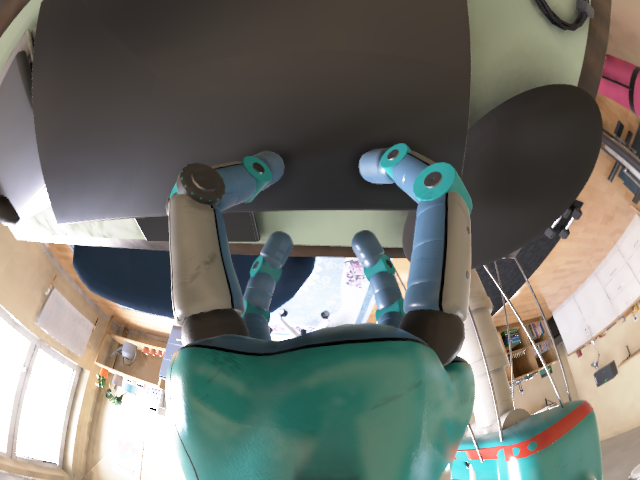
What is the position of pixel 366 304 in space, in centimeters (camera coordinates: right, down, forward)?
(35.5, 49.3, 178.1)

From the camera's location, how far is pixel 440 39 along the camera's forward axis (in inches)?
3.11

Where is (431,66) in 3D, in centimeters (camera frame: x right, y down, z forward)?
(5.4, -8.4, 8.7)

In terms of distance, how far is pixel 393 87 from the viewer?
94 millimetres

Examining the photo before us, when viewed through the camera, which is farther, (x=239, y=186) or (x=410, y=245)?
(x=410, y=245)

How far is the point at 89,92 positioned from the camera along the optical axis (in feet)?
0.267

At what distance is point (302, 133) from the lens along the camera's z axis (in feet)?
0.348

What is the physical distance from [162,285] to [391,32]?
42.8 centimetres

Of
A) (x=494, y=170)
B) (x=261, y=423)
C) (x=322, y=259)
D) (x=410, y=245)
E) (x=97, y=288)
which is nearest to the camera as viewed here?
(x=261, y=423)

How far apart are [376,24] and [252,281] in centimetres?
14.5

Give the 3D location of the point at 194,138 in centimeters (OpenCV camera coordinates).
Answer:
(-6.4, -5.2, 10.5)

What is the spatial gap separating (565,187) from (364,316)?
6.363ft

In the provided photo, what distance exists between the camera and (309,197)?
12.2cm

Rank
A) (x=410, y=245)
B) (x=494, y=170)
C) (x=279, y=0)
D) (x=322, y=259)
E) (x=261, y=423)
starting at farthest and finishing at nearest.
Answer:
(x=322, y=259) > (x=410, y=245) > (x=494, y=170) > (x=279, y=0) > (x=261, y=423)

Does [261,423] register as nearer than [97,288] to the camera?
Yes

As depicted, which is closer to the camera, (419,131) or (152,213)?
(419,131)

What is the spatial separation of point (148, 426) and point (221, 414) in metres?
3.340

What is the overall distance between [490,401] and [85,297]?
11.979 ft

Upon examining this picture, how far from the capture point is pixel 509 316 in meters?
2.250

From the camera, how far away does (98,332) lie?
207.9cm

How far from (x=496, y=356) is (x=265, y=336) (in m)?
0.556

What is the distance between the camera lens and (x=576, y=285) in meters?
1.946

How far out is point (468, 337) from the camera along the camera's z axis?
1.528 ft
